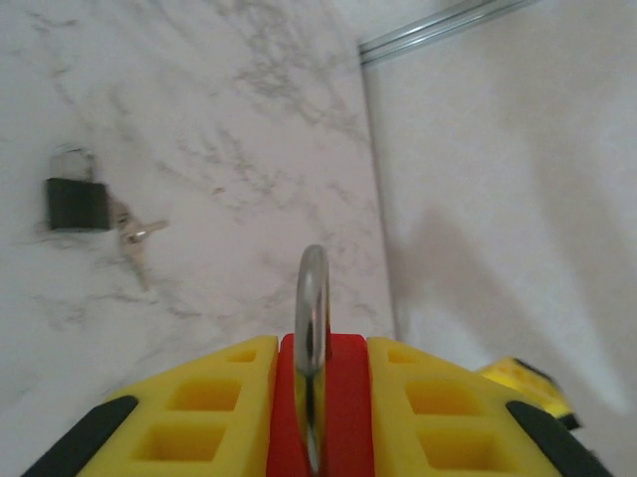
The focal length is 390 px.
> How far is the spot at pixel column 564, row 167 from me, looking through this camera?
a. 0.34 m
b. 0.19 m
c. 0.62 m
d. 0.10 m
c
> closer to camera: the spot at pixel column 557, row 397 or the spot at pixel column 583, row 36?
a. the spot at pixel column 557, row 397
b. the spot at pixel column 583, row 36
a
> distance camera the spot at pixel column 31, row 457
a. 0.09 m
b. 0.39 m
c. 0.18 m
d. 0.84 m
c
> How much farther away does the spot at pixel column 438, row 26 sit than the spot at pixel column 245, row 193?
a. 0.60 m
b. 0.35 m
b
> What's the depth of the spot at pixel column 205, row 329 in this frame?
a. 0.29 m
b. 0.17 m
a
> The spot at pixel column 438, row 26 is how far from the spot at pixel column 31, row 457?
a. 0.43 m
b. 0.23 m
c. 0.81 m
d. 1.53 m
c
